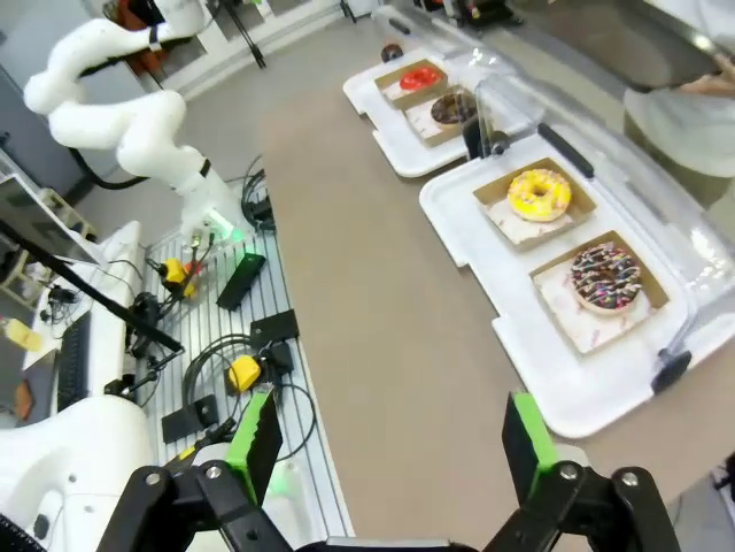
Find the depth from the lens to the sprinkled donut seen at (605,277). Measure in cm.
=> 44.9 centimeters
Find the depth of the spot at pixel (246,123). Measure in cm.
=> 311.0 centimeters
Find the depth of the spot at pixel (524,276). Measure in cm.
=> 53.4 centimeters
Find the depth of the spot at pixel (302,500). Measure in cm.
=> 61.6 centimeters
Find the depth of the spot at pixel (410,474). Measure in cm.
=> 45.4 centimeters
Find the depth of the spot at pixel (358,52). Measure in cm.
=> 314.2 centimeters
